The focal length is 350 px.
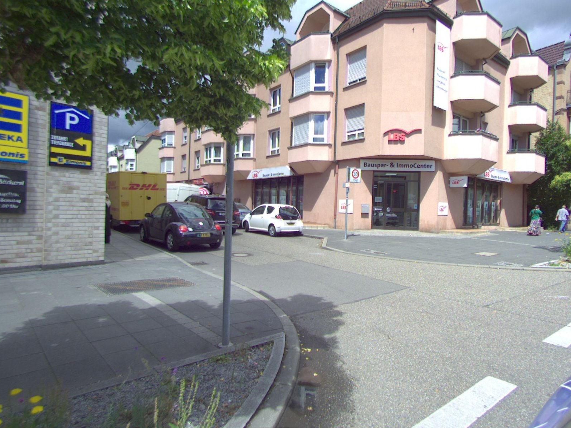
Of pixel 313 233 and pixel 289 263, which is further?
pixel 313 233

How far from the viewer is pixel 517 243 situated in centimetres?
1370

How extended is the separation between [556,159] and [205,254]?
22.9 meters

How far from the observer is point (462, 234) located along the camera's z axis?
55.3 feet

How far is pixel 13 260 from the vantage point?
6844 mm

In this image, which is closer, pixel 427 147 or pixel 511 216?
pixel 427 147

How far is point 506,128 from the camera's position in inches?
843

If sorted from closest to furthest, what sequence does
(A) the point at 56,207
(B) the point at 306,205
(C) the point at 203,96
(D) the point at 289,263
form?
(C) the point at 203,96, (A) the point at 56,207, (D) the point at 289,263, (B) the point at 306,205

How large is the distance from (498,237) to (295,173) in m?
11.1

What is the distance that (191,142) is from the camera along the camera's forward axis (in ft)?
115

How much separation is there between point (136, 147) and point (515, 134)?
47045 mm

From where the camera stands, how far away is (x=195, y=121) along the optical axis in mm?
2954

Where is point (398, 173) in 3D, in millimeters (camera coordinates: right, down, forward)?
(6456, -2239, 20147)

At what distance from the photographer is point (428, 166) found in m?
17.4

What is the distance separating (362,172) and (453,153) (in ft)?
14.4

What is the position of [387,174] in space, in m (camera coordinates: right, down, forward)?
(5.97, -2.23, 20.80)

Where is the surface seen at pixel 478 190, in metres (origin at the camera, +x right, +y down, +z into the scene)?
(10.79, -1.25, 19.71)

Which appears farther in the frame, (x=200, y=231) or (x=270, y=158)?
(x=270, y=158)

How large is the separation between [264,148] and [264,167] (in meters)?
1.47

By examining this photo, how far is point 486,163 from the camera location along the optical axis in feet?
57.5

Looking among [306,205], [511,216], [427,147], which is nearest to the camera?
[427,147]

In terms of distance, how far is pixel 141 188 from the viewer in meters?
15.9

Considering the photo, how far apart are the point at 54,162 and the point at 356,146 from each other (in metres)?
13.6
